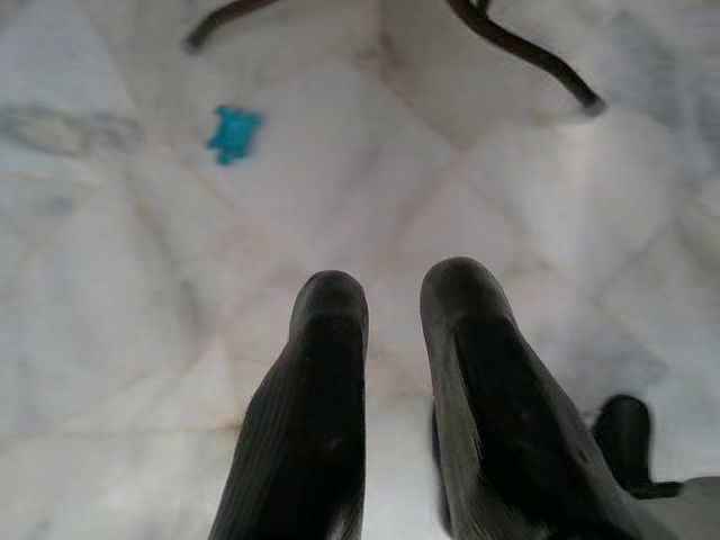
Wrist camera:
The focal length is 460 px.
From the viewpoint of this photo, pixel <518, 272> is 0.640m away.
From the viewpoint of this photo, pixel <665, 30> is 0.723m away.
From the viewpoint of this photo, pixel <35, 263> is 0.775m away.
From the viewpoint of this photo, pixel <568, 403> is 0.068m away.
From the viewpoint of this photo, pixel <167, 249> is 0.695m away.
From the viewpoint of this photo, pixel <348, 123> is 0.717m away.
